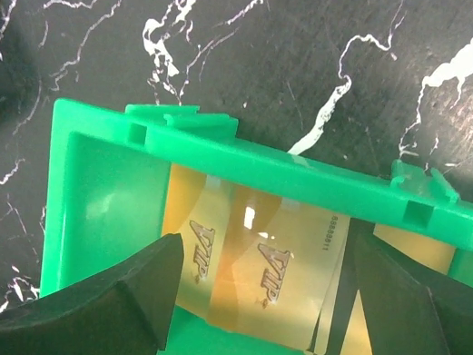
On the horizontal axis of the image, the green bin at <287, 174> is positioned relative to the gripper on the right.
The way the gold credit cards at <269, 274> must go, vertically in the frame, to land at the green bin at <287, 174> is up.
toward the green bin at <287, 174>, the camera-relative depth direction for the gold credit cards at <269, 274>: closer
